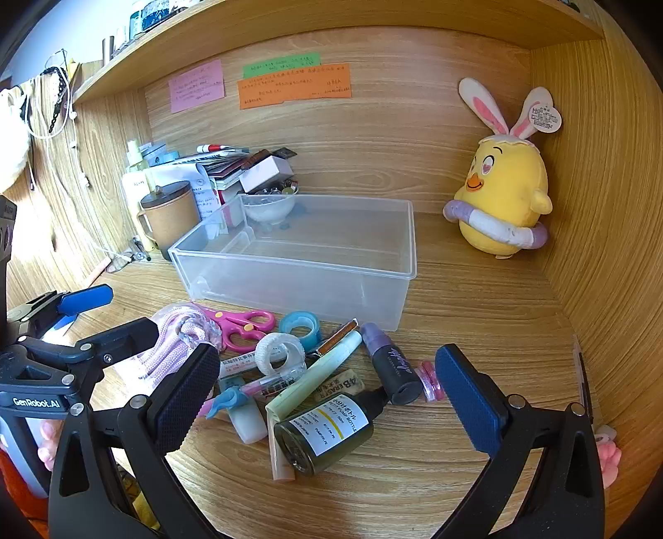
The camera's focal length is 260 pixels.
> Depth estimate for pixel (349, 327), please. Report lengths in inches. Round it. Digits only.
9
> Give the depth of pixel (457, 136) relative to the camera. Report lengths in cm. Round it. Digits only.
34
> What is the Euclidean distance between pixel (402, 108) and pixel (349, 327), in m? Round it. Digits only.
0.36
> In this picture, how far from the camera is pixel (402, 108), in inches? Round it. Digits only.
13
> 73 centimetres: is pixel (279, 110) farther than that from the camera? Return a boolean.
False
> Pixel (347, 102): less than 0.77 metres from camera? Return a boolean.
True
